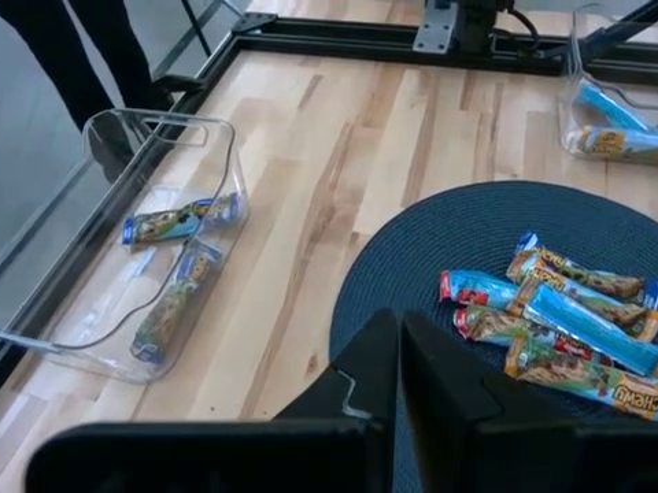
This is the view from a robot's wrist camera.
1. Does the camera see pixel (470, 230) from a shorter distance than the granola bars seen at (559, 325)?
No
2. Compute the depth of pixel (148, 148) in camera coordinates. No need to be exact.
58 cm
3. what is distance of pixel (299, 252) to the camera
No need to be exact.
48 cm
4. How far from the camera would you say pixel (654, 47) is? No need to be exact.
59 cm
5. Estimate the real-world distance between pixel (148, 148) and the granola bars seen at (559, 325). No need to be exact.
51 cm
